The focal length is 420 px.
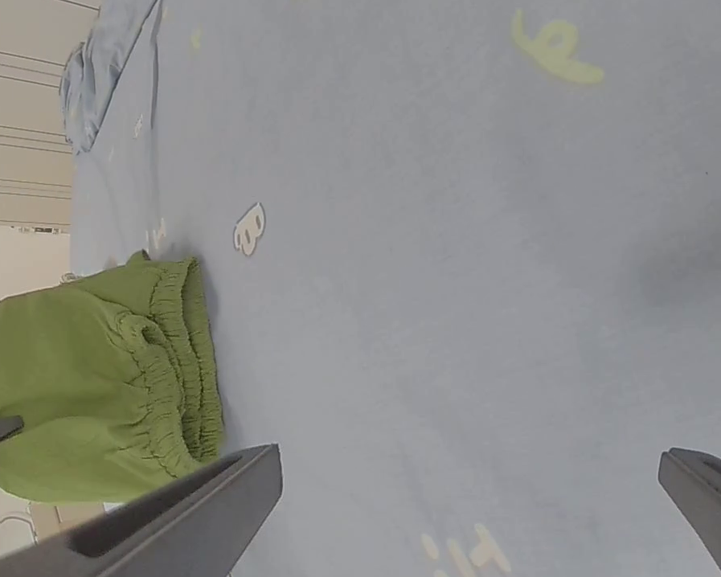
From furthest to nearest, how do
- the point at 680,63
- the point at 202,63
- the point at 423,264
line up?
the point at 202,63 → the point at 423,264 → the point at 680,63

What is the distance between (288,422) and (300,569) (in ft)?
0.393

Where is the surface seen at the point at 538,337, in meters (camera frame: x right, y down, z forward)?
(0.067, 0.020, 0.149)

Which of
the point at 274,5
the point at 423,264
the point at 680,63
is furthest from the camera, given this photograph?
the point at 274,5

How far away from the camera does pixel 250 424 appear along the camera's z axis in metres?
0.321

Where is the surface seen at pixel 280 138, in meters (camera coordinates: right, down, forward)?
(-0.058, -0.103, 0.284)

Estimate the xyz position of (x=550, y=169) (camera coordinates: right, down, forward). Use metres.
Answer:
(0.071, -0.045, 0.142)

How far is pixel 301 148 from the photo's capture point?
0.867 ft

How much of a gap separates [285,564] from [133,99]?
723 mm

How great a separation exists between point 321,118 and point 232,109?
0.455 feet

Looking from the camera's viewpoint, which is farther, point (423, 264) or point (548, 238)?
point (423, 264)

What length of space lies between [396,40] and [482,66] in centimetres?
6.3

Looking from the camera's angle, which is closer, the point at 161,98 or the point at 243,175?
the point at 243,175

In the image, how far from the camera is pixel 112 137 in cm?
77.3

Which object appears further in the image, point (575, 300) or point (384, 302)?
point (384, 302)

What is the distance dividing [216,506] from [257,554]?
329 millimetres

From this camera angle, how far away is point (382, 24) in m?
0.210

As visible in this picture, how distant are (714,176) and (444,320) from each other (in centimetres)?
12.2

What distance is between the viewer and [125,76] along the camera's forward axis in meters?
0.747

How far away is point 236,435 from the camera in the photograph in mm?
340

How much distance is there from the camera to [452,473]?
182mm

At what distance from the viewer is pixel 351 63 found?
0.750 ft

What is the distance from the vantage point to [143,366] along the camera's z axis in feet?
1.093
